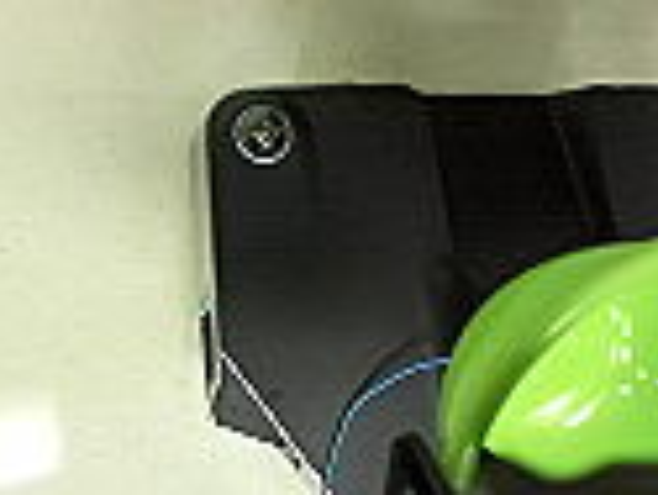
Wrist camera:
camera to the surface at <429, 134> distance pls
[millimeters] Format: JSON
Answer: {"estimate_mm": 482}
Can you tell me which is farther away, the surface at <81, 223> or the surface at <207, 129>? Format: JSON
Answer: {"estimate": "surface at <81, 223>"}
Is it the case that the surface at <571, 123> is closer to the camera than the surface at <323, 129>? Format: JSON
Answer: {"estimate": false}
